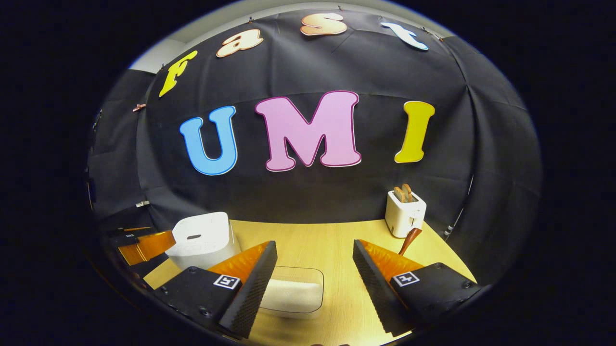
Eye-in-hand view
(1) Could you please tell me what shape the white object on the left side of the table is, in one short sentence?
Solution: It is box-like with rounded corners.
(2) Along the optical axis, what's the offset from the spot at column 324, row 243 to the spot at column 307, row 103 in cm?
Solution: approximately -11.4 cm
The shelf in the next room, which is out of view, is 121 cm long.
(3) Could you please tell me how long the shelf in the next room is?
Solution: 121 cm long
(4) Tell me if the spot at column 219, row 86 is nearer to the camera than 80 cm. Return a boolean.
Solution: true
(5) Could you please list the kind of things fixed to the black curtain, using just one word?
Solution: Letters
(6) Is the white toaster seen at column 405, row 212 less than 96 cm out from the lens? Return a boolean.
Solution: true
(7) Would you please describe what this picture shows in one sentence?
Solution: A fisheye view shows a two-fingered gripper over a wooden table with white objects on it, in front of a black curtain with colourful letters reading "Fast UMI".
